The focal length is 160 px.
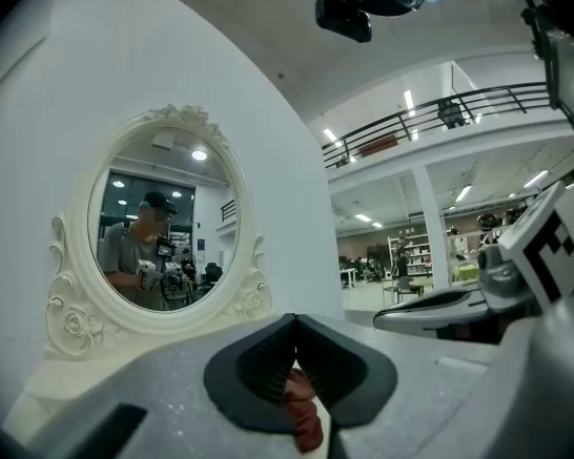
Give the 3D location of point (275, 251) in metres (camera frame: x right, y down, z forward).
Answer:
(-0.047, 0.093, 0.662)

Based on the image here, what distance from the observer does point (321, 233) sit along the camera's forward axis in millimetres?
991

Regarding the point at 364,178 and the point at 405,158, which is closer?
the point at 405,158

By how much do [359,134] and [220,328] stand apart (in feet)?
12.625

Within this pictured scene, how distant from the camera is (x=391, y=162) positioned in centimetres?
218.2

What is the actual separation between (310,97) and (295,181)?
3.882 m

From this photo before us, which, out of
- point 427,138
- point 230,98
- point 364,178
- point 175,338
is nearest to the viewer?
point 175,338

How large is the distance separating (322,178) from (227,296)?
1.076 meters

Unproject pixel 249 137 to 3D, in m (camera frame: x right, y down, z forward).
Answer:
(-0.174, -0.428, 0.671)

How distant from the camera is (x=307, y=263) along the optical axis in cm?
81.4

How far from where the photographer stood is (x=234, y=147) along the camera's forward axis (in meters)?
0.593

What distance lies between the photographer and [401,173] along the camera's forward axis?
2.142m

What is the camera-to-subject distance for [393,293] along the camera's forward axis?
276.2 cm

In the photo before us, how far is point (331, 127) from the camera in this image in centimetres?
400.4

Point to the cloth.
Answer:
[302,416]

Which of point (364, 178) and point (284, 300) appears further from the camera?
point (364, 178)

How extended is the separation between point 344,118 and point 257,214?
459.6 cm

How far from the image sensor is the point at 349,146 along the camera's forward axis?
3017 millimetres
